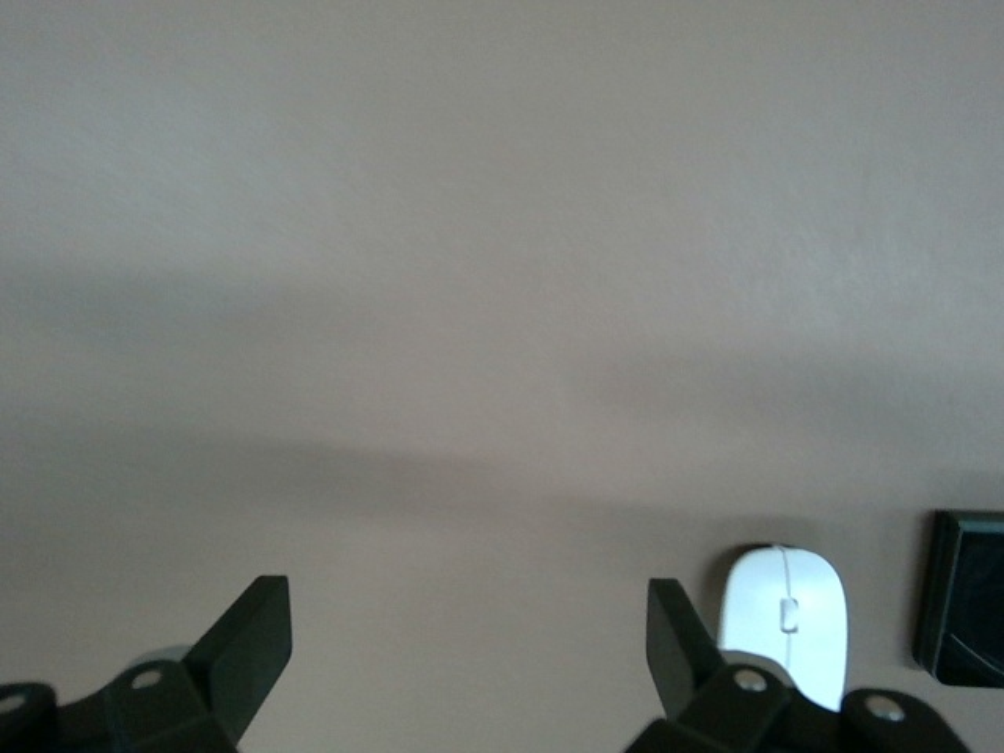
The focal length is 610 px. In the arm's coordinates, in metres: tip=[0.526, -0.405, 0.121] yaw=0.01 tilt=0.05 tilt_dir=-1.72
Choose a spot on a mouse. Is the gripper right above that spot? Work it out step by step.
Mouse: pixel (783, 620)
Going straight down, the gripper lands at: (487, 479)
Error right in the picture ≈ 0.134 m
Error up in the picture ≈ -0.064 m
Picture right, in the arm's axes = (cos(yaw), sin(yaw)) = (cos(0.01), sin(0.01)) = (1.000, 0.010)
Picture up, in the arm's axes = (-sin(yaw), cos(yaw)) = (-0.010, 1.000)
Move = error right · picture right + error up · picture up = 0.134 · (1.000, 0.010) + (-0.064) · (-0.010, 1.000) = (0.135, -0.063) m
Goal = tip + move = (0.526, -0.405) + (0.135, -0.063) = (0.661, -0.468) m
Distance to move = √(0.135² + (-0.063)²) = 0.149 m
Lined up (within 0.02 m)? 0.149 ≥ 0.02, so no
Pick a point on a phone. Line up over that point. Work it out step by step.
Phone: pixel (965, 596)
Going straight down, the gripper lands at: (487, 479)
Error right in the picture ≈ 0.222 m
Error up in the picture ≈ -0.058 m
Picture right, in the arm's axes = (cos(yaw), sin(yaw)) = (cos(0.01), sin(0.01)) = (1.000, 0.010)
Picture up, in the arm's axes = (-sin(yaw), cos(yaw)) = (-0.010, 1.000)
Move = error right · picture right + error up · picture up = 0.222 · (1.000, 0.010) + (-0.058) · (-0.010, 1.000) = (0.223, -0.056) m
Goal = tip + move = (0.526, -0.405) + (0.223, -0.056) = (0.749, -0.461) m
Distance to move = √(0.223² + (-0.056)²) = 0.230 m
Lined up already (within 0.02 m)? 0.230 ≥ 0.02, so no
